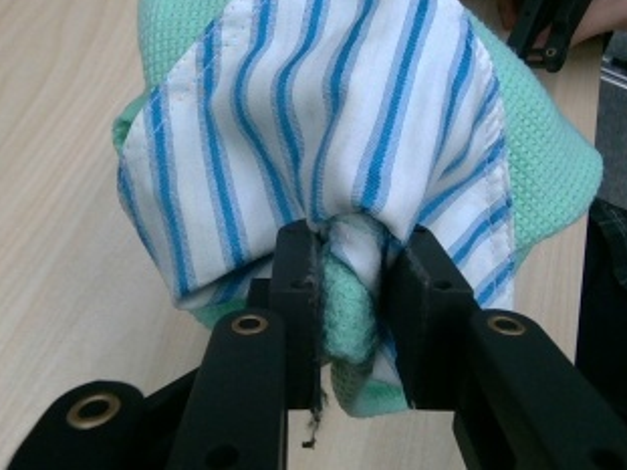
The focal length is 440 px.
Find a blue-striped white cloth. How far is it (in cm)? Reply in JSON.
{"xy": [319, 118], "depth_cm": 9.1}
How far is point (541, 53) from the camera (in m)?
0.283
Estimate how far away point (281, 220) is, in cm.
10.4
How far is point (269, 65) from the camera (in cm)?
9.6
